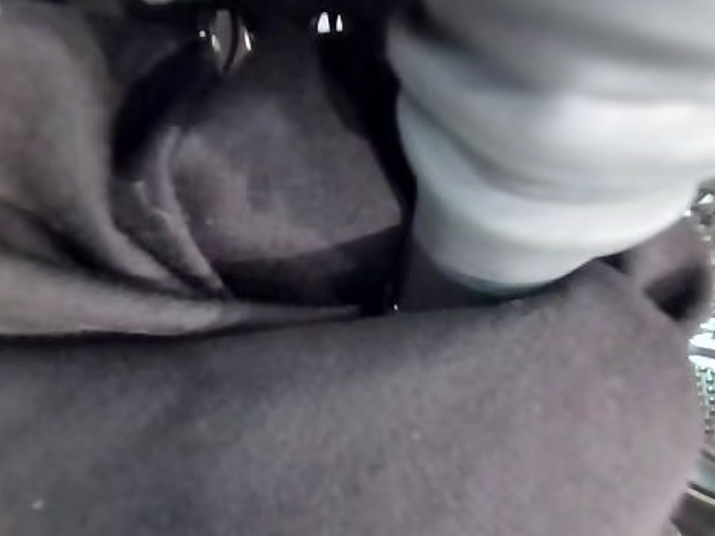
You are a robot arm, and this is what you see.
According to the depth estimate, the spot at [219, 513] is 5.7 centimeters from the camera.
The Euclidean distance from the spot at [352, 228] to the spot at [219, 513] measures 4.1 centimeters.
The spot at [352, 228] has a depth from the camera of 6.9 centimeters.
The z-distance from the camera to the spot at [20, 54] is 6.5 centimeters.
